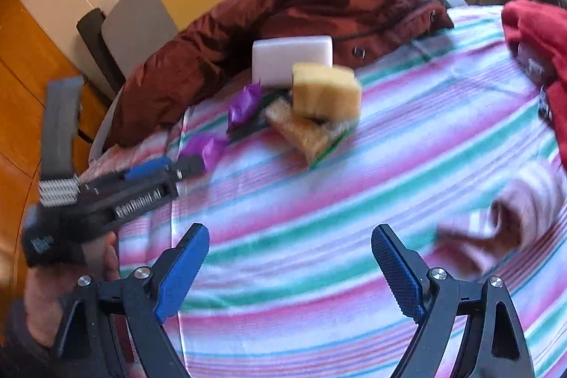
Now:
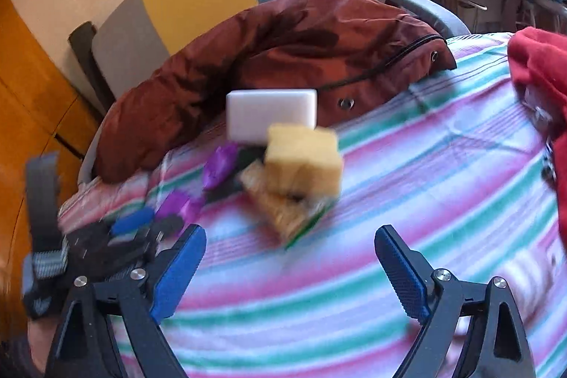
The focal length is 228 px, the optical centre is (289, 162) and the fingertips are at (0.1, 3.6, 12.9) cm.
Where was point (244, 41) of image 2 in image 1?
[264, 5]
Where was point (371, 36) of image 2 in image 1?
out of view
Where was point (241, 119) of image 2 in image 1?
[265, 63]
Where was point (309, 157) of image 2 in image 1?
[332, 80]
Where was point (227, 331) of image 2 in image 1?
[251, 261]
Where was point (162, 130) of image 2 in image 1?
[185, 84]
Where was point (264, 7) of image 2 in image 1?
out of view
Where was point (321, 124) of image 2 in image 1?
[338, 64]
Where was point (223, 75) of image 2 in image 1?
[241, 37]
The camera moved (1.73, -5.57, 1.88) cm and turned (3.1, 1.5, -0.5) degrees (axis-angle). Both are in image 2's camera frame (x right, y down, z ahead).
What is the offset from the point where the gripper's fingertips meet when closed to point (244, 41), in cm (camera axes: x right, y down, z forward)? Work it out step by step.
In image 1: (264, 5)
Lens distortion: too large to triangulate
Depth by eye ~ 25.3 cm
Right of the camera ~ -5.7 cm
Down from the camera ~ -15.2 cm
From the fingertips = (right, down, depth) - fingertips = (-5.7, -15.2, 25.3) - (0.1, 3.6, 12.9) = (-5.8, -18.8, 12.4) cm
Between the fingers? no
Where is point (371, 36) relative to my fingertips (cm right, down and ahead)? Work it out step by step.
In image 1: out of view, so can't triangulate
Depth by eye ~ 22.7 cm
Right of the camera ~ 9.7 cm
Down from the camera ~ -14.9 cm
From the fingertips = (right, down, depth) - fingertips = (9.7, -14.9, 22.7) - (0.1, 3.6, 12.9) = (9.6, -18.5, 9.8) cm
Between the fingers? no
